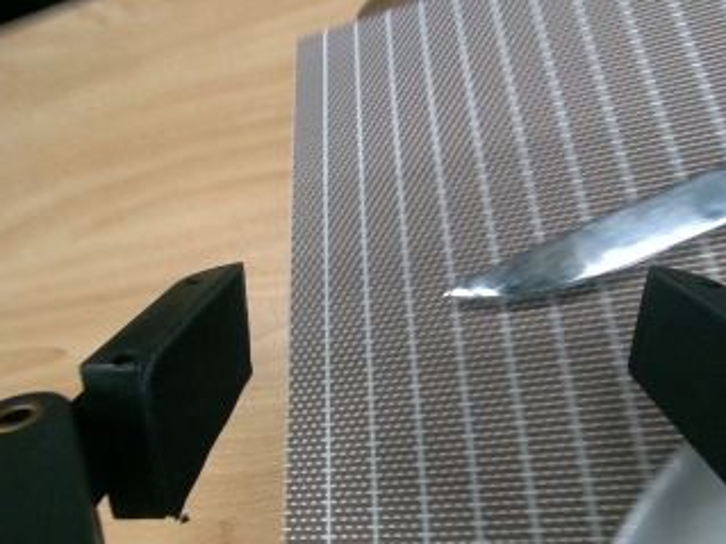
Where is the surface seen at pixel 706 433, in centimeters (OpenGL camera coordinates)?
(5.3, -2.5, -7.2)

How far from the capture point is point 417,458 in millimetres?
125

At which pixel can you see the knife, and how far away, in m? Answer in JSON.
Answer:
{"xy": [661, 221], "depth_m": 0.123}

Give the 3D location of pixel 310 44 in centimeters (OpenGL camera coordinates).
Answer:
(-2.0, 8.8, -19.2)

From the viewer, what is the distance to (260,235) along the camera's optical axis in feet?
0.554

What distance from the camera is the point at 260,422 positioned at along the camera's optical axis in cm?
14.5

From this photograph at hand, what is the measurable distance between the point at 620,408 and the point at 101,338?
0.165 metres

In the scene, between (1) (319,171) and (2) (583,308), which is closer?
(2) (583,308)

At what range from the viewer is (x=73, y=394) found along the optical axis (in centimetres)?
17.3

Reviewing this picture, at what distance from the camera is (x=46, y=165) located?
0.737ft

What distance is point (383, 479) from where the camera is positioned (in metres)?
0.127

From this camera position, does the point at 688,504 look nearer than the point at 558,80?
Yes

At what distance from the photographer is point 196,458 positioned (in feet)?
0.259

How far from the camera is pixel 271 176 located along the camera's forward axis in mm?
176

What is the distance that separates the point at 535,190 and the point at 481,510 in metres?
0.086

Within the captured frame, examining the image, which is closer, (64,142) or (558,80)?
(558,80)

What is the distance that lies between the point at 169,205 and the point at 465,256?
114 mm

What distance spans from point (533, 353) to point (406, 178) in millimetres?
66
